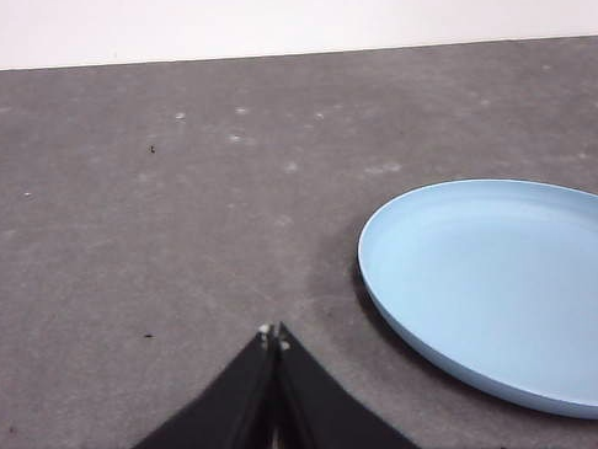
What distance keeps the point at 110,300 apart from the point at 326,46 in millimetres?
532

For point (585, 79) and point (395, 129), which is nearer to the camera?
point (395, 129)

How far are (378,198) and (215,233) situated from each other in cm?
12.8

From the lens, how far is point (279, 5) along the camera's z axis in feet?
2.307

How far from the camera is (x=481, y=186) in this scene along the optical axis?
0.390m

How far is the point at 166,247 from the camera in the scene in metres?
0.360

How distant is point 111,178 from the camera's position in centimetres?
43.8

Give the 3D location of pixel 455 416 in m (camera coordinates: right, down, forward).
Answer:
(0.070, 0.086, 0.254)

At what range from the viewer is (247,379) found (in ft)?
0.333

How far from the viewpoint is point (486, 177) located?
45.7cm

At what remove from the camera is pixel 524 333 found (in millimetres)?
295

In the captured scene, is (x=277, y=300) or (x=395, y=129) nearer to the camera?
(x=277, y=300)

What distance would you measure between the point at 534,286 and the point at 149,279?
0.225 meters

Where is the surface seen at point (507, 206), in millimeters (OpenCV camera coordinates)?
(142, -12, 388)

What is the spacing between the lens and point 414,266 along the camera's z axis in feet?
1.114

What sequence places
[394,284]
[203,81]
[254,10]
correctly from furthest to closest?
[254,10]
[203,81]
[394,284]

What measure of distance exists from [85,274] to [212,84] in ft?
1.191

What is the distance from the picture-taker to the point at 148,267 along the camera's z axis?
0.342 m

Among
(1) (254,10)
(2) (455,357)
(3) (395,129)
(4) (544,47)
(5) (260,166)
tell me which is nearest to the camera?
(2) (455,357)

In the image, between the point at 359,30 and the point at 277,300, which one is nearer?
the point at 277,300

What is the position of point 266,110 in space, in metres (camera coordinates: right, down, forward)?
(-0.034, -0.118, 0.576)

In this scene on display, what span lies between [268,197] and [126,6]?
38.5cm

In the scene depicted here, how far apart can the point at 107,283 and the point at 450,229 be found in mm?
220
